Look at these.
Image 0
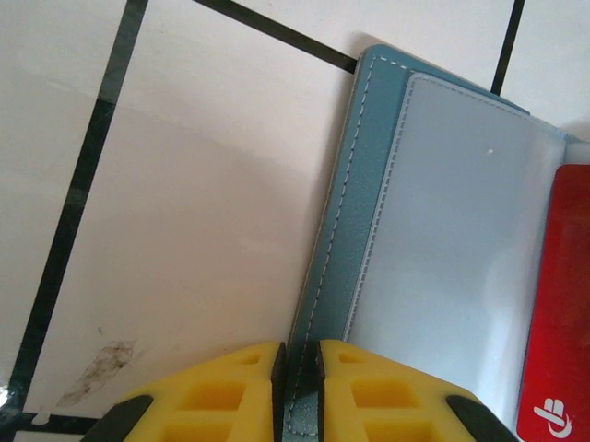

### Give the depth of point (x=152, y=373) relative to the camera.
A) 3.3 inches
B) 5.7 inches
A)

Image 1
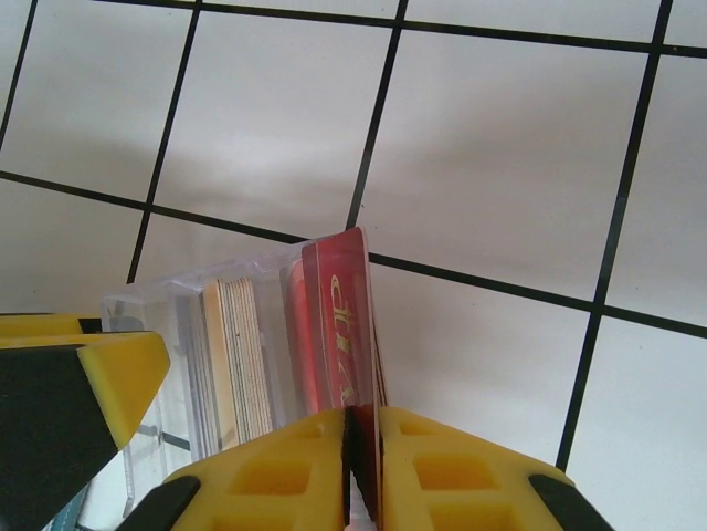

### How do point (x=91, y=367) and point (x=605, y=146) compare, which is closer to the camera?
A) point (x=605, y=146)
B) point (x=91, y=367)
B)

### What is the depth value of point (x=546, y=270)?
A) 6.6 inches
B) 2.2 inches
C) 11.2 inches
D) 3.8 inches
A)

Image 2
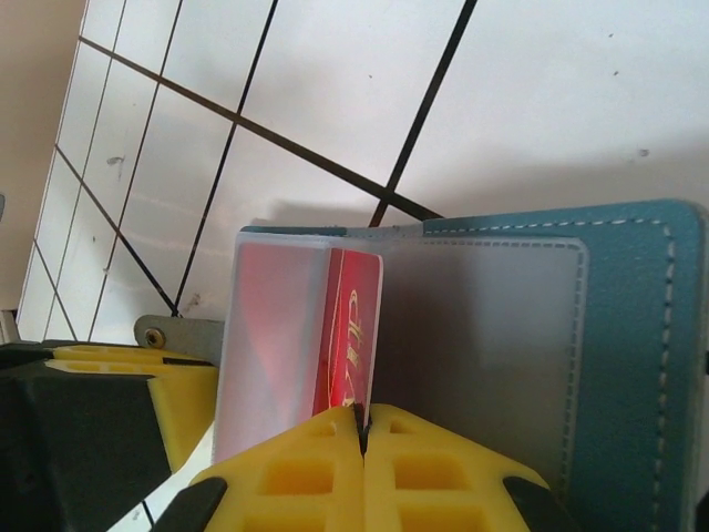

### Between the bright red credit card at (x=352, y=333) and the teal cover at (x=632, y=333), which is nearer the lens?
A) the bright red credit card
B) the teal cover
B)

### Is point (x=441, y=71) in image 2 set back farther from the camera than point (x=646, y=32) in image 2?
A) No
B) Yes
B)

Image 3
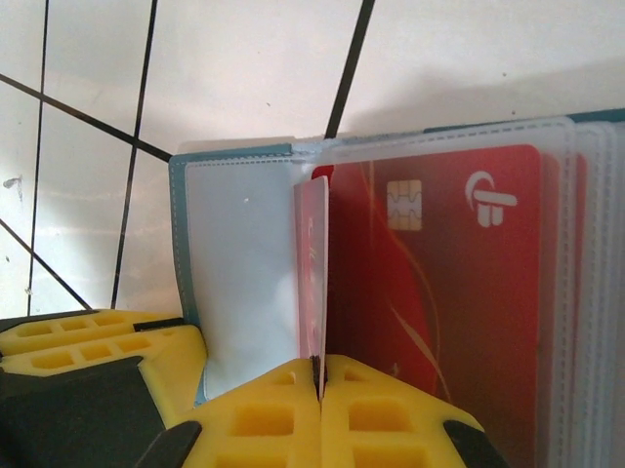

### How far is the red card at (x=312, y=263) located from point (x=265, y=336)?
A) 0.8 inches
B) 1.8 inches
B)

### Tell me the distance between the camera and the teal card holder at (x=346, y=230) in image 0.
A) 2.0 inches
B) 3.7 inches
B)

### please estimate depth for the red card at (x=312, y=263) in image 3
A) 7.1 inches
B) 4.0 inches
B)

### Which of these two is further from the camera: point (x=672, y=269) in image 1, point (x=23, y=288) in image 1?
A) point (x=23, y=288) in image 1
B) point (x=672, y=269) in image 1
A)

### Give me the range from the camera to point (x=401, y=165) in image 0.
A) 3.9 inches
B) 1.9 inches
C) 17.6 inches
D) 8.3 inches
A)

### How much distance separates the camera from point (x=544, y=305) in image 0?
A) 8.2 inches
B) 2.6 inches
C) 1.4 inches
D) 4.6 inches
D)

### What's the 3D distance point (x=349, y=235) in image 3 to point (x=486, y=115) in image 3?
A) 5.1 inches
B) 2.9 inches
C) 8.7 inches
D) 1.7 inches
D)

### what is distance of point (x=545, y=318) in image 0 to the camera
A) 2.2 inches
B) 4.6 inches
B)

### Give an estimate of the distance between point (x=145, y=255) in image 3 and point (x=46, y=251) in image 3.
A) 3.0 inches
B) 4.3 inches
B)

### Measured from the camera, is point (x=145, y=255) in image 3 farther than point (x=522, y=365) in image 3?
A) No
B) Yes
B)

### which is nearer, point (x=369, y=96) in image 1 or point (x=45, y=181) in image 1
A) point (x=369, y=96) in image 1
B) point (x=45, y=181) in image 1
A)

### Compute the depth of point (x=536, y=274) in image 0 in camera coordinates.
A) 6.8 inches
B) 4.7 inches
B)

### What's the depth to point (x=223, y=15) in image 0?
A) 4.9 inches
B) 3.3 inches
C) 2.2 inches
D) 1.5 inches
B)

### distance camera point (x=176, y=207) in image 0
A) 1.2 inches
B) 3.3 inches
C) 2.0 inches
B)

